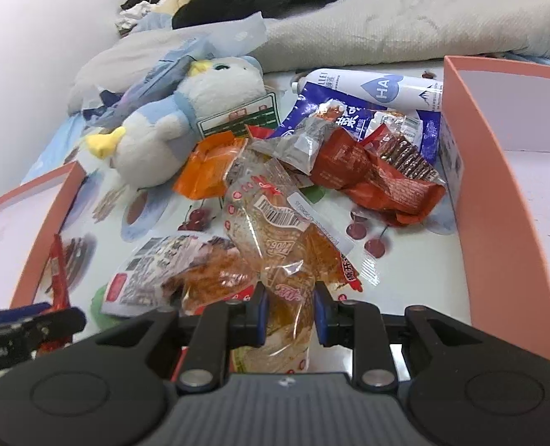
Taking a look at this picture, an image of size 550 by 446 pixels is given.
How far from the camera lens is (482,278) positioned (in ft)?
0.578

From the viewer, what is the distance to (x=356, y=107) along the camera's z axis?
33.6cm

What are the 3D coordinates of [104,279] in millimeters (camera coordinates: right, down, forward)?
(-195, 66, 313)

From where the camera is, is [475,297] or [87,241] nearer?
[475,297]

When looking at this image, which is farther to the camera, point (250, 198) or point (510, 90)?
point (510, 90)

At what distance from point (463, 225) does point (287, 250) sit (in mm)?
178

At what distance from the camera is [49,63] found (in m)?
0.969

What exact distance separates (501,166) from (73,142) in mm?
762

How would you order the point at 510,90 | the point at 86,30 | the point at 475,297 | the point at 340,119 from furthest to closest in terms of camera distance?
the point at 86,30 → the point at 340,119 → the point at 510,90 → the point at 475,297

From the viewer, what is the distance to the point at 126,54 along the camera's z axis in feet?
2.038

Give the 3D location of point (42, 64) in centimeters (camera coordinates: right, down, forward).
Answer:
(-102.0, -67.1, 92.8)

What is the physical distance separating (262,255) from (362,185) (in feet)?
0.612

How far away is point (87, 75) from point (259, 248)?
2.788 feet

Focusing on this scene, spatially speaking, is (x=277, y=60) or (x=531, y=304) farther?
(x=277, y=60)

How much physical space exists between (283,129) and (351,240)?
16.0cm

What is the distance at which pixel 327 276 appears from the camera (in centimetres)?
14.3

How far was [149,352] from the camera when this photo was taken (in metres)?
0.065

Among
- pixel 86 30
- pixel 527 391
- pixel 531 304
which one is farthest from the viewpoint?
pixel 86 30

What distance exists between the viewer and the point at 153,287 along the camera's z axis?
0.249m

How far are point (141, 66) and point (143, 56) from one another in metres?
0.052

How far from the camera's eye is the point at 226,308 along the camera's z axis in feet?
0.308

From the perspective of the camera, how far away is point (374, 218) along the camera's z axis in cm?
28.0

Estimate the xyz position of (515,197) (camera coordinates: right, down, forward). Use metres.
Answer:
(0.123, -0.013, 0.124)
